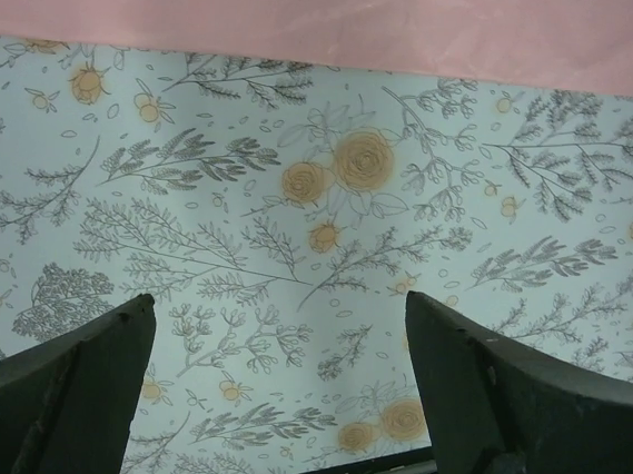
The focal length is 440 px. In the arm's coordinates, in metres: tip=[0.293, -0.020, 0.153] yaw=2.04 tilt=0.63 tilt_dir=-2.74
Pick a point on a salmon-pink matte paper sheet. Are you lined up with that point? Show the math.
Salmon-pink matte paper sheet: pixel (555, 33)
Going straight down, the gripper lands at: (269, 226)
Error right in the image ≈ 0.177 m
Error up in the image ≈ 0.120 m
Image right, in the arm's axes = (cos(yaw), sin(yaw)) = (cos(2.04), sin(2.04)) = (-0.452, 0.892)
Image up, in the arm's axes = (-sin(yaw), cos(yaw)) = (-0.892, -0.452)
Move = error right · image right + error up · image up = 0.177 · (-0.452, 0.892) + 0.120 · (-0.892, -0.452) = (-0.187, 0.104) m
Goal = tip + move = (0.293, -0.020) + (-0.187, 0.104) = (0.106, 0.084) m
Length of the move = √((-0.187)² + 0.104²) = 0.214 m
Lined up (within 0.02 m)? 0.214 ≥ 0.02, so no
